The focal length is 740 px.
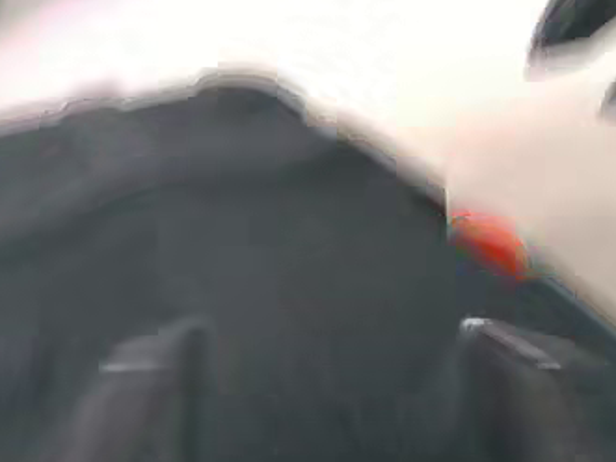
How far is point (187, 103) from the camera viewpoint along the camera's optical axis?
0.319 metres

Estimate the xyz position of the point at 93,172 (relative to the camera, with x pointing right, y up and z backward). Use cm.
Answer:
(-8.0, 2.1, -27.3)

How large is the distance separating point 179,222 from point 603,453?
0.582ft

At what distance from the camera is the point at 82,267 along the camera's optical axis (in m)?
0.214

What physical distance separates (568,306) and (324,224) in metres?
0.078

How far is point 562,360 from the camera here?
89 mm

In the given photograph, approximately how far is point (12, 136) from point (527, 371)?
10.63 inches

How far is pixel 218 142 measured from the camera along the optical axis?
11.44 inches

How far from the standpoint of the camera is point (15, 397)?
0.536 feet

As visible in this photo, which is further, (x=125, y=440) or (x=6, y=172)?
(x=6, y=172)

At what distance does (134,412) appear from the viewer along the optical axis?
0.074m

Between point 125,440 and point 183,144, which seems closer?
point 125,440

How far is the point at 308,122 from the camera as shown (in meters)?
0.307

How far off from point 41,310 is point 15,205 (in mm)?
70

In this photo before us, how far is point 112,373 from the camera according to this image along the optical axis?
8.3 centimetres

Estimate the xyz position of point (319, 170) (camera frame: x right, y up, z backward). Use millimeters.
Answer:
(4, 21, -269)

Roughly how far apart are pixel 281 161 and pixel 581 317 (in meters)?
0.122

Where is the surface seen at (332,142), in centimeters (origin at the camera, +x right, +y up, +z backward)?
(0.9, 3.3, -28.7)

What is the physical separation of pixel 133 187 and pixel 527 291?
139 millimetres

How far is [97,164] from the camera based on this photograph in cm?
27.9
